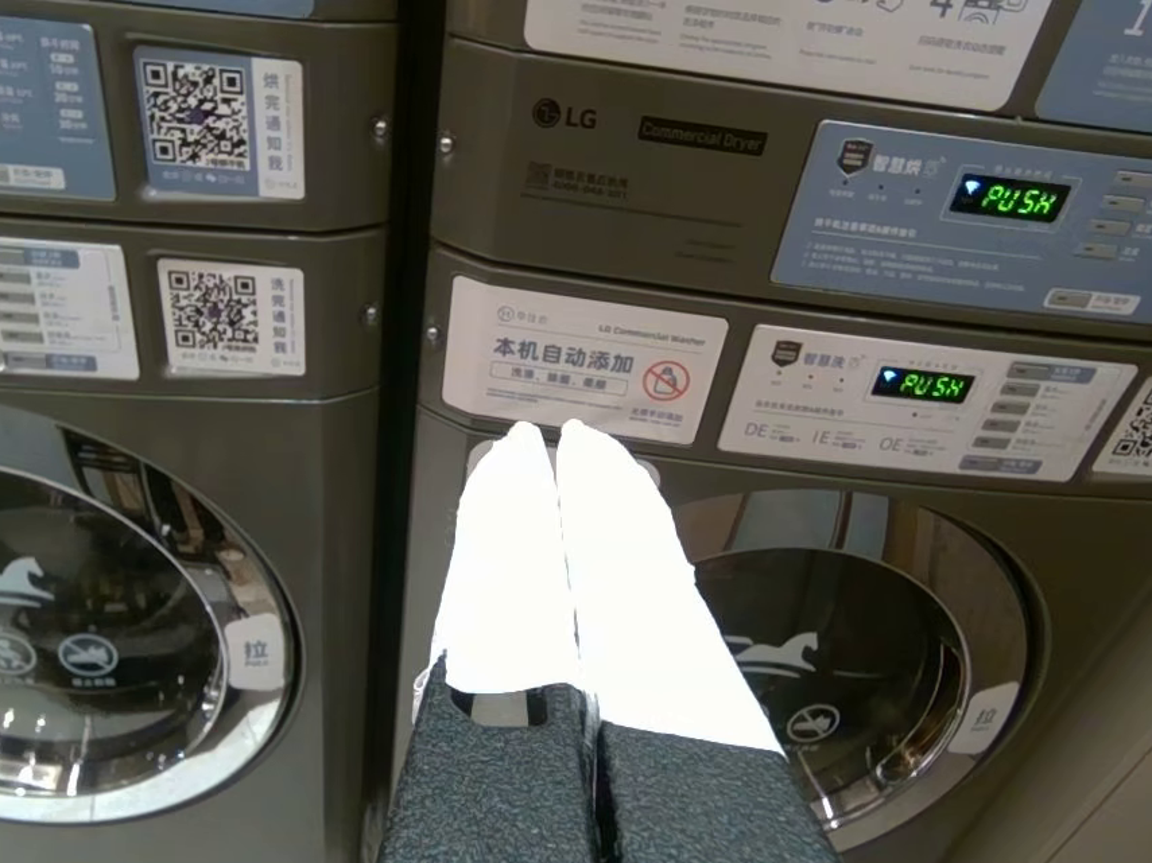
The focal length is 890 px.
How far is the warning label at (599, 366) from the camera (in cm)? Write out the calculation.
Physical size ~ 18.9 cm
Endpoints: (448, 343), (710, 384)
Size in the image = sqrt((710 - 448)**2 + (384 - 343)**2) = 265 px
Distance = focal length * physical size / size in the image = 890 * 18.9 / 265 = 63.5 cm
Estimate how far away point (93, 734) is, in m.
0.900
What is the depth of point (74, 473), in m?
0.707
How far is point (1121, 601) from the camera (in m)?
0.788
